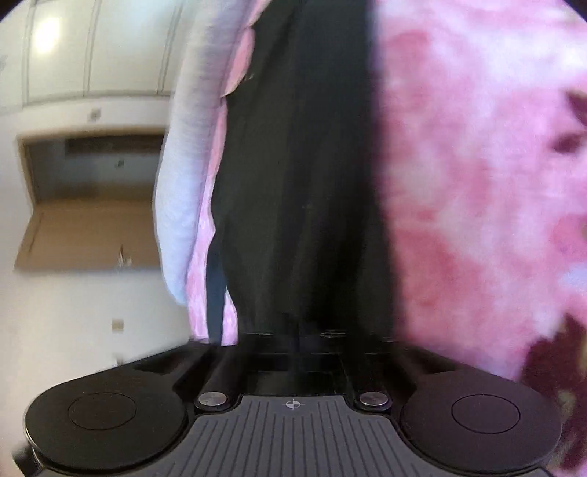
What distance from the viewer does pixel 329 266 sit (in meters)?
0.167

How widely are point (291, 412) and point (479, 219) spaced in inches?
4.32

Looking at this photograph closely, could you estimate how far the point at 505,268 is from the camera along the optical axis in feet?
0.294

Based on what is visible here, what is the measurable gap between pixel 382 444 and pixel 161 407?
0.047 metres

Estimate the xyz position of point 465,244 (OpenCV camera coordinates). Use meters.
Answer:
(0.083, -0.005, 0.107)

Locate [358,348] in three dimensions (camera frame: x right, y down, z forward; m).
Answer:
(0.026, 0.032, 0.089)

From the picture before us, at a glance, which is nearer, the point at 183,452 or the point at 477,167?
the point at 183,452

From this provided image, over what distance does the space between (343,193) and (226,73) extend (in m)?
0.484

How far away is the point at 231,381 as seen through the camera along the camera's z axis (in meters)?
0.066

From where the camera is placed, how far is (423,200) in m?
0.130

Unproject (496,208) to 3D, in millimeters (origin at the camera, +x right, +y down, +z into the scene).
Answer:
(92, -20, 92)

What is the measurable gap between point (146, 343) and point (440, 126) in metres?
2.001

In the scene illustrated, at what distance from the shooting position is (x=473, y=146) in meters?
0.099

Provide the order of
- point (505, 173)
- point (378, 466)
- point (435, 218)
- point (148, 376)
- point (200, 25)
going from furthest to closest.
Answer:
point (200, 25)
point (435, 218)
point (505, 173)
point (148, 376)
point (378, 466)

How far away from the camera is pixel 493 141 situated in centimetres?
8.8

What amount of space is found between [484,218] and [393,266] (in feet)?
0.182

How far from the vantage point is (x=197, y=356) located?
0.078m

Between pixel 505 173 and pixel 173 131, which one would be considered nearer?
pixel 505 173

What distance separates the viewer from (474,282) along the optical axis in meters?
0.103

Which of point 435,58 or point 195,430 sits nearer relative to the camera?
point 195,430

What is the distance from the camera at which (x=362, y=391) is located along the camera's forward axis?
0.061 meters

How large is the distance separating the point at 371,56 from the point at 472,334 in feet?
0.565

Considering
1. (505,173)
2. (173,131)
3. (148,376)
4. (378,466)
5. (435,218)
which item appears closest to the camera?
(378,466)
